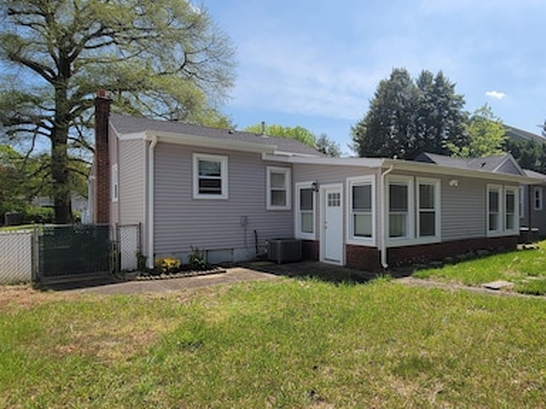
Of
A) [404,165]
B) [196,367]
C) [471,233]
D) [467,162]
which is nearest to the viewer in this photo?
[196,367]

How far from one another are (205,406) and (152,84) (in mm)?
20195

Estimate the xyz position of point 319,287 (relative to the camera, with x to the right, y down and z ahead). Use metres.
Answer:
(0.85, 1.49, 7.35)

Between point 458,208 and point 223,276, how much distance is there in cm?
673

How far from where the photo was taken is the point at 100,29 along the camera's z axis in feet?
69.3

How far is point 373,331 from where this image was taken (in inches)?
186

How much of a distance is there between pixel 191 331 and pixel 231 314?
2.87 feet

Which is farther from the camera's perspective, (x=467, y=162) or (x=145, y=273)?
(x=467, y=162)

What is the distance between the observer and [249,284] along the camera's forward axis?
316 inches

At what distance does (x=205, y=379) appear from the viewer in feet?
12.0

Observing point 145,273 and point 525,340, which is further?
point 145,273

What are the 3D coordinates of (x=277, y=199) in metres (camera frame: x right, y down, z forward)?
(0.19, -0.14, 11.88)

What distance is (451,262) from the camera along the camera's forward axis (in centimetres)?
1016

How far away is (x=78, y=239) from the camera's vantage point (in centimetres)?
974

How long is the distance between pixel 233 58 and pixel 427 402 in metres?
23.2

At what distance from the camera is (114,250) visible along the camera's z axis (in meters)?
10.3

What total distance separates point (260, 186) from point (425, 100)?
23999 millimetres

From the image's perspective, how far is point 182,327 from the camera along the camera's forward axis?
5.24 meters

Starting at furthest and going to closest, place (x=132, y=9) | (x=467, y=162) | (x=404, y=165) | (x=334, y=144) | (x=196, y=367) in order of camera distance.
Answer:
1. (x=334, y=144)
2. (x=132, y=9)
3. (x=467, y=162)
4. (x=404, y=165)
5. (x=196, y=367)

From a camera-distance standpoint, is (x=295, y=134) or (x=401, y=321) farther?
(x=295, y=134)

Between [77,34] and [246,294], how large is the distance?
61.5 feet

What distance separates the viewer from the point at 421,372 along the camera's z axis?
3538 mm

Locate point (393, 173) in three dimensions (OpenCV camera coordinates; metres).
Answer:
(2.81, -0.71, 9.30)
